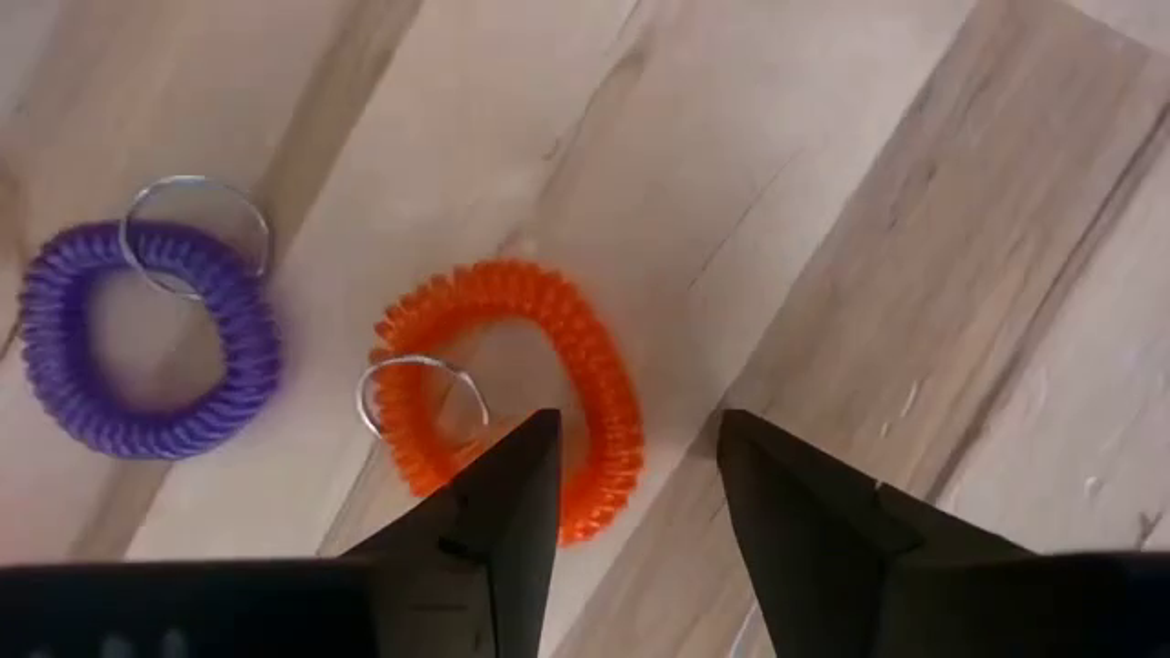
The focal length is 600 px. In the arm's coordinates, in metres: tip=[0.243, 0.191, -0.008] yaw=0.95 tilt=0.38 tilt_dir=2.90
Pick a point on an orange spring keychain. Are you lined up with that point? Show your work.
Orange spring keychain: pixel (521, 395)
Going straight down, the gripper lands at: (649, 432)
Offset right in the image ≈ -0.024 m
Offset up in the image ≈ 0.006 m
Image right, in the arm's axes = (cos(yaw), sin(yaw)) = (cos(0.95), sin(0.95)) = (0.582, 0.813)
Image up, in the arm's axes = (-sin(yaw), cos(yaw)) = (-0.813, 0.582)
Move = offset right × image right + offset up × image up = -0.024 × (0.582, 0.813) + 0.006 × (-0.813, 0.582) = (-0.019, -0.016) m
Goal = tip + move = (0.243, 0.191) + (-0.019, -0.016) = (0.224, 0.175) m
Distance to move = √((-0.019)² + (-0.016)²) = 0.025 m
Lined up (within 0.02 m)? 0.025 ≥ 0.02, so no
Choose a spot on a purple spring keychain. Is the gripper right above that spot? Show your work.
Purple spring keychain: pixel (147, 339)
Going straight down, the gripper lands at: (649, 432)
Offset right in the image ≈ -0.104 m
Offset up in the image ≈ 0.017 m
Image right, in the arm's axes = (cos(yaw), sin(yaw)) = (cos(0.95), sin(0.95)) = (0.582, 0.813)
Image up, in the arm's axes = (-sin(yaw), cos(yaw)) = (-0.813, 0.582)
Move = offset right × image right + offset up × image up = -0.104 × (0.582, 0.813) + 0.017 × (-0.813, 0.582) = (-0.074, -0.075) m
Goal = tip + move = (0.243, 0.191) + (-0.074, -0.075) = (0.169, 0.116) m
Distance to move = √((-0.074)² + (-0.075)²) = 0.105 m
Lined up (within 0.02 m)? 0.105 ≥ 0.02, so no
